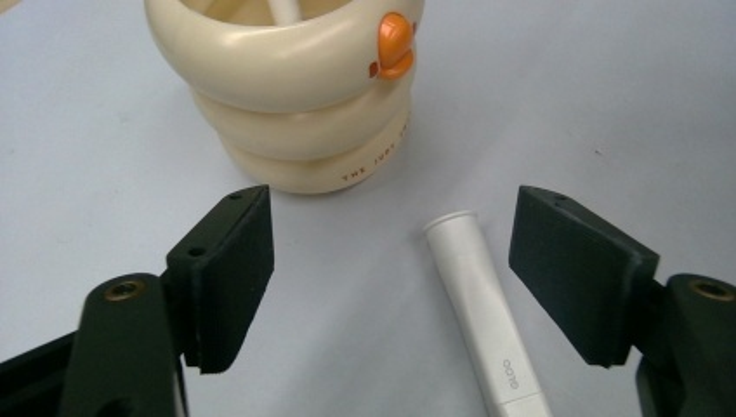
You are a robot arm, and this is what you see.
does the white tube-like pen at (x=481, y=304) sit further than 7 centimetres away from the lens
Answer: yes
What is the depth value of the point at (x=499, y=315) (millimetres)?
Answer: about 154 millimetres
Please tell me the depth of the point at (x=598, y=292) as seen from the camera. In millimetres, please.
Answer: about 79 millimetres
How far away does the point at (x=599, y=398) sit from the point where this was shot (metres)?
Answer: about 0.159 metres
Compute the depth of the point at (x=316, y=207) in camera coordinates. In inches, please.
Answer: about 7.8 inches
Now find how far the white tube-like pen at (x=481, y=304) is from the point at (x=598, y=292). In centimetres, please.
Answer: about 8.0 centimetres
